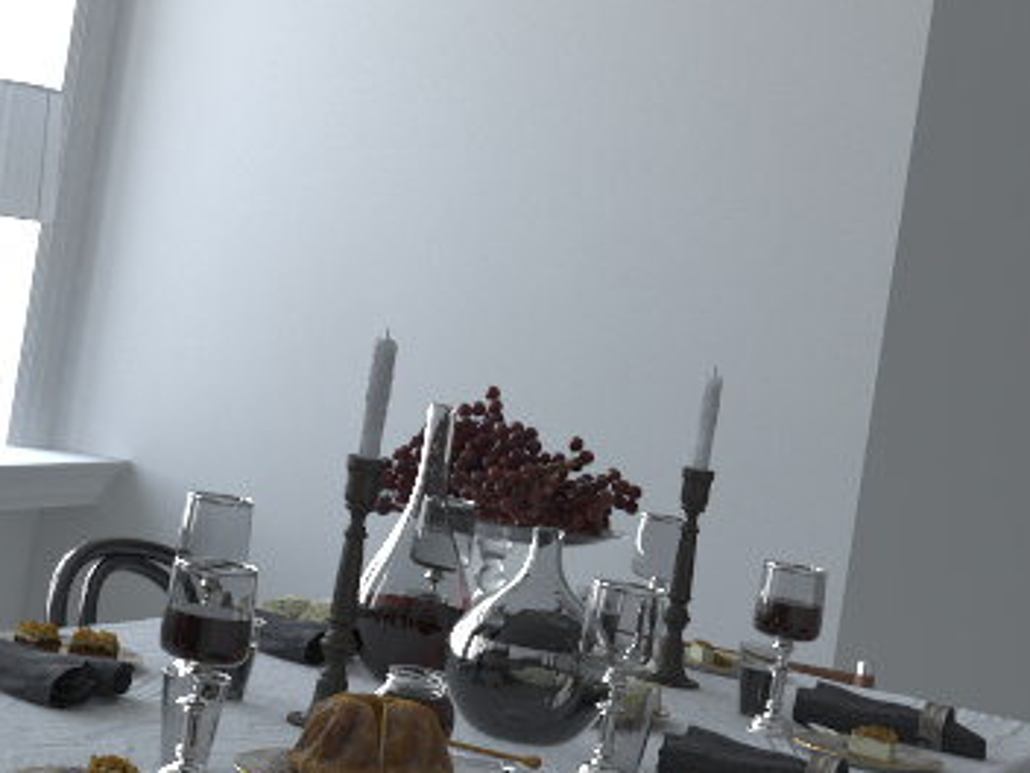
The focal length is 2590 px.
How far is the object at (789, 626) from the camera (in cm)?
329.8
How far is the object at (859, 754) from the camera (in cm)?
320.3
